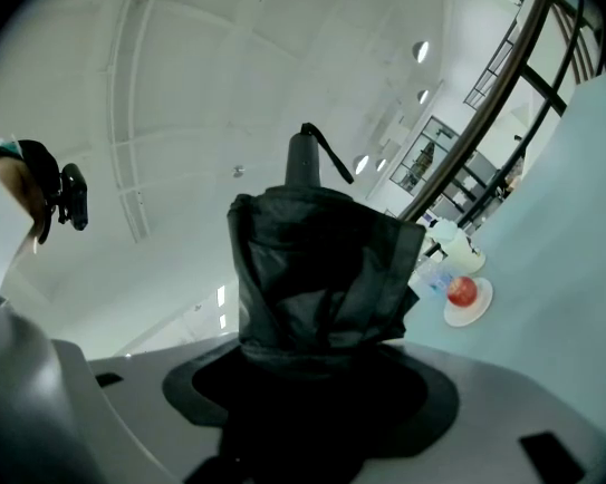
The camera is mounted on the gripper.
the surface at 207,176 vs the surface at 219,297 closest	the surface at 207,176
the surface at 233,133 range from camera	230 cm
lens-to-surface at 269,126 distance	266 cm
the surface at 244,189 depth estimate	321 cm
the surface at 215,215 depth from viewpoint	281 cm
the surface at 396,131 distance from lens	457 cm
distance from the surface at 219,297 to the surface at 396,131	737 cm
